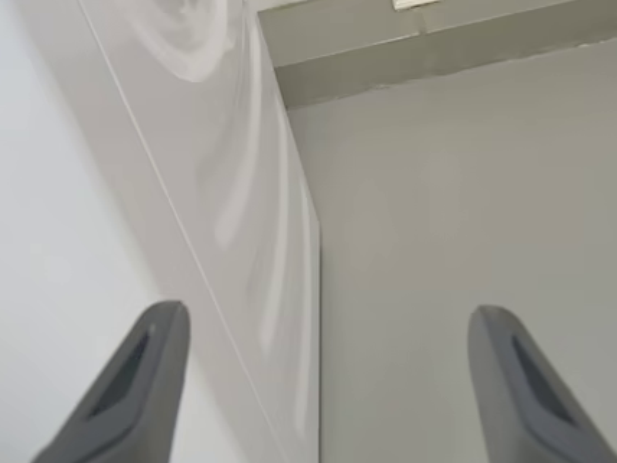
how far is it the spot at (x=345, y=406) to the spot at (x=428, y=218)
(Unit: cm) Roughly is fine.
Around 26 centimetres

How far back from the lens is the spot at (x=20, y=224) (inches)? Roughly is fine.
Around 11 inches

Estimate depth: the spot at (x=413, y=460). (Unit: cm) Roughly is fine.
Around 57 centimetres

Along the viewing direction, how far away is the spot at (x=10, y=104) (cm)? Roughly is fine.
Around 26 centimetres

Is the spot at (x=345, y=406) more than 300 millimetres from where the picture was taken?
Yes

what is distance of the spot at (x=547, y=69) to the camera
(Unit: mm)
Around 987 millimetres

